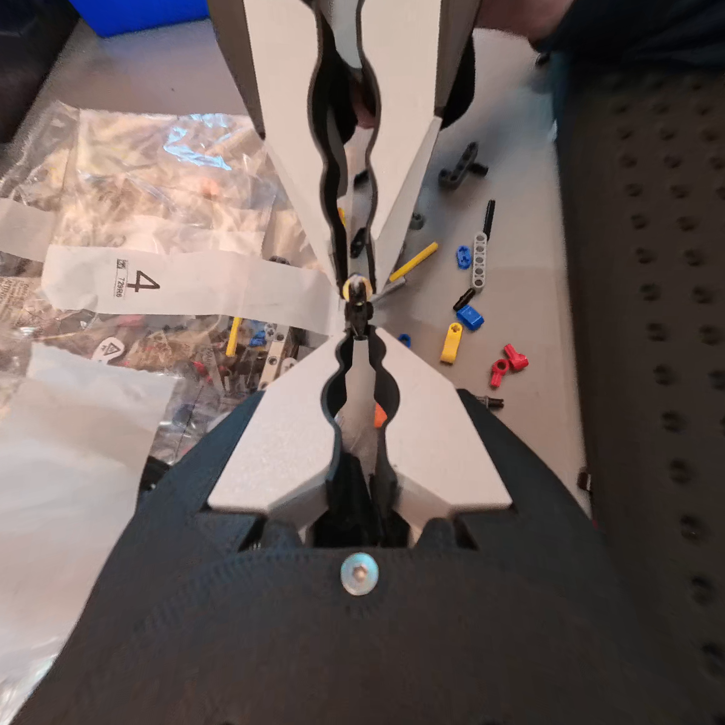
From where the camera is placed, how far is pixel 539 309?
0.183m

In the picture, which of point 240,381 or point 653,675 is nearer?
point 653,675

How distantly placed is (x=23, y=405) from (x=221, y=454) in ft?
0.262

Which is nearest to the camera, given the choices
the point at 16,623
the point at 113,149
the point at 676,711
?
the point at 676,711

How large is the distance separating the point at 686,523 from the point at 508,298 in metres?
0.130

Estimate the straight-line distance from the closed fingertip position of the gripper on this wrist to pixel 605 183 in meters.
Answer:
0.168

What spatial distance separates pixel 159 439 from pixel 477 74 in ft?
1.156

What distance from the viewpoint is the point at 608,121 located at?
0.187 m

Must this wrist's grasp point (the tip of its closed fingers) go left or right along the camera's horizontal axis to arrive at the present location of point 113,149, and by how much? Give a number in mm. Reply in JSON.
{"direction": "left", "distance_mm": 171}

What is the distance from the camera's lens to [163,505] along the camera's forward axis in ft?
0.207

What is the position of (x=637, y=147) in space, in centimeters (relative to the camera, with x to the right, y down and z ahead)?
(16.2, -12.7, 17.9)

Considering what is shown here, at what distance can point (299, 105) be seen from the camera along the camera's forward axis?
10.8 cm

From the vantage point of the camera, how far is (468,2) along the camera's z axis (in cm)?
9.1

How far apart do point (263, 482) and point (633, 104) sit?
293 millimetres

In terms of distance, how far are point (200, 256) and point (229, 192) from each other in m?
0.069

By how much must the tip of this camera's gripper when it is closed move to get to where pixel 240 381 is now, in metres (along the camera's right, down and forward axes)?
(-0.071, 0.027, 0.026)

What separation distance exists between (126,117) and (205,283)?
0.491 ft

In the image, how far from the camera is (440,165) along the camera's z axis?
0.224m

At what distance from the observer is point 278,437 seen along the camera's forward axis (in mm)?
79

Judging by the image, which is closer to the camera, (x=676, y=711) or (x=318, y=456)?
(x=676, y=711)

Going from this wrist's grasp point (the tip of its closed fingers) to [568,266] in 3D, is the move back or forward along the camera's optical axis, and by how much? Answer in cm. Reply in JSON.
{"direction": "forward", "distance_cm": 3.4}

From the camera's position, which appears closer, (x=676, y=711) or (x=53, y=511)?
(x=676, y=711)

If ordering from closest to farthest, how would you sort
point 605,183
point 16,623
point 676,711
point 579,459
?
point 676,711 → point 16,623 → point 579,459 → point 605,183

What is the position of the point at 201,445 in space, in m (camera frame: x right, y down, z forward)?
(-0.041, 0.021, 0.076)

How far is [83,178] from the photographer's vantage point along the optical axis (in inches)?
7.97

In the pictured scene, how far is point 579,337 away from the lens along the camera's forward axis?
0.169 meters

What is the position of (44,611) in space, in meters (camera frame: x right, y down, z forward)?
(-0.078, 0.061, 0.075)
